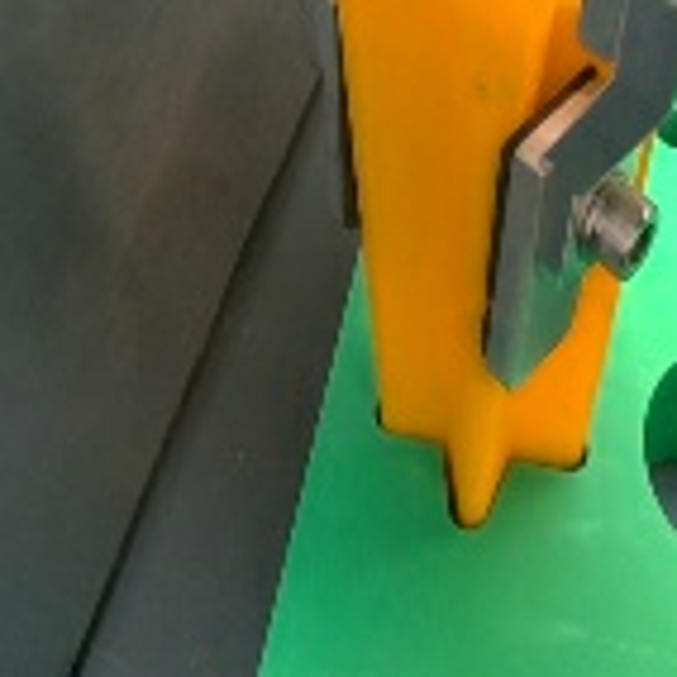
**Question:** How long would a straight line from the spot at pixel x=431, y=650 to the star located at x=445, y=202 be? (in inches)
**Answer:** 3.1

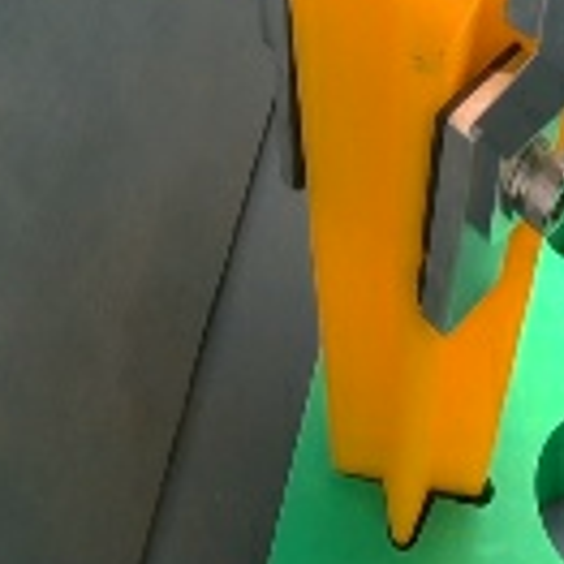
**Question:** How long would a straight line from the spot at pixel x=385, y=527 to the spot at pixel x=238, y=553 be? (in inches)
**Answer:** 3.2

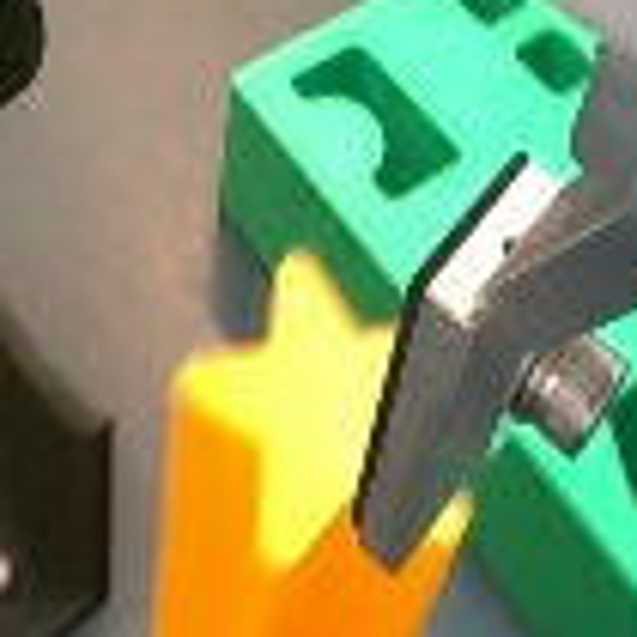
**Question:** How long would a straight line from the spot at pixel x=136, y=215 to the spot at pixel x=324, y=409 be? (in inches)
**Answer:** 9.7

